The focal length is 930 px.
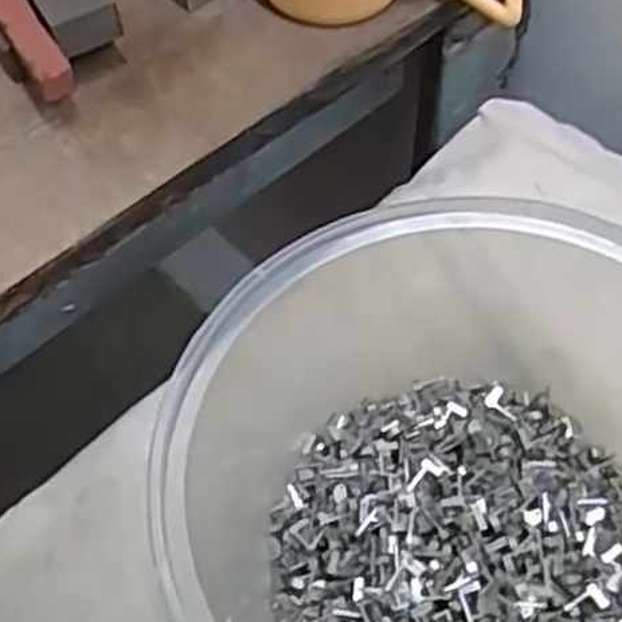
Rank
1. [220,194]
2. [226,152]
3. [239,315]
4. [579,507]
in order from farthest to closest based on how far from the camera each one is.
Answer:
1. [220,194]
2. [226,152]
3. [579,507]
4. [239,315]

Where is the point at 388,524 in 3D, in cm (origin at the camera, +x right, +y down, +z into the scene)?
(2.0, 5.6, 24.8)

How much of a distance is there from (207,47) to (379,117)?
3.90 inches

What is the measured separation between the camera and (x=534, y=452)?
257 mm

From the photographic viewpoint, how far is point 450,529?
0.799ft

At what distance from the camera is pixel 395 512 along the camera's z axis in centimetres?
24.9

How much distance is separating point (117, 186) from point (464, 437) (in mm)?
138

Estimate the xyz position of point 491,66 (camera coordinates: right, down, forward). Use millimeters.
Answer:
(77, -105, 395)

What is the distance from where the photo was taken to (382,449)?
262 millimetres

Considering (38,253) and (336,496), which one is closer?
(336,496)

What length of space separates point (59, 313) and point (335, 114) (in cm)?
13.4

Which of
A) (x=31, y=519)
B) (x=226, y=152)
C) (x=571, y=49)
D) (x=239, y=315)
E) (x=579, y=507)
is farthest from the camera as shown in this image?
(x=571, y=49)

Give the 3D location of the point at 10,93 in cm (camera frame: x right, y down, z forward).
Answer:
(-11.0, -7.9, 33.3)

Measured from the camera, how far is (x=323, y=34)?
33.3cm

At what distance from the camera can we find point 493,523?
0.798 ft

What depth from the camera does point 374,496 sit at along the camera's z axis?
25.3 centimetres

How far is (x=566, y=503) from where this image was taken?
24.7 centimetres

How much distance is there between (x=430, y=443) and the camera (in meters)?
0.258

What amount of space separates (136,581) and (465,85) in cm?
24.1

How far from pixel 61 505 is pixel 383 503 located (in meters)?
0.098

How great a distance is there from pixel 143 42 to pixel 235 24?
35 mm
